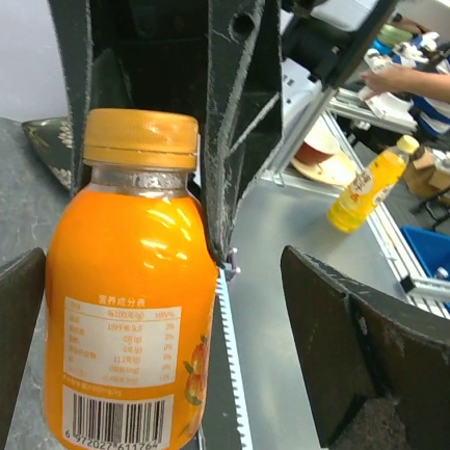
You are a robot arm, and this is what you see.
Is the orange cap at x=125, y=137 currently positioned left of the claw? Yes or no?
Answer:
Yes.
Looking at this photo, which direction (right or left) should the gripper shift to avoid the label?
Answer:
right
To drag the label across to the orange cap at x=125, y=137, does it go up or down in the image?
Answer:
up
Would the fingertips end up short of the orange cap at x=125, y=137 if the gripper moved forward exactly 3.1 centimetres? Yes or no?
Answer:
No.
